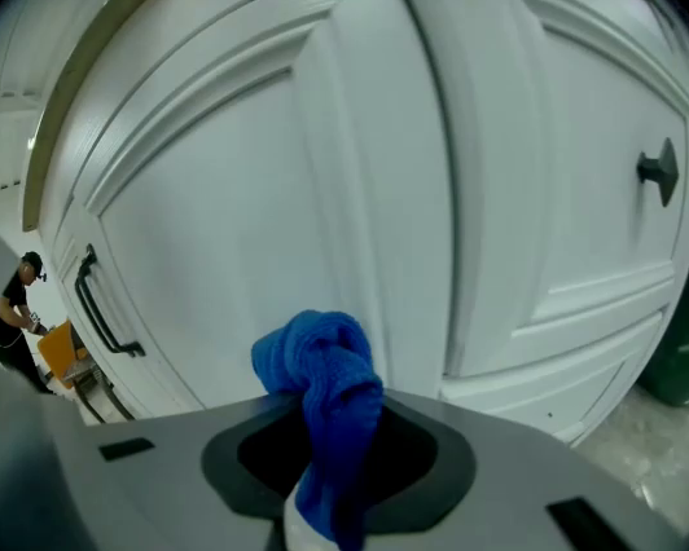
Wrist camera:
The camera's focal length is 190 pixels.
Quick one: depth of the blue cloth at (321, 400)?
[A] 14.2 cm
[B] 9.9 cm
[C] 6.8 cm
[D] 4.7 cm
C
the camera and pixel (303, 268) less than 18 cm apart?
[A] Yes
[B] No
A
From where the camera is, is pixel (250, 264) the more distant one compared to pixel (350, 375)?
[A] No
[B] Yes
B
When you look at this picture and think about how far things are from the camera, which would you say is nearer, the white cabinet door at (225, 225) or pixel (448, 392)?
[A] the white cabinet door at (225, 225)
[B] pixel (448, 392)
A
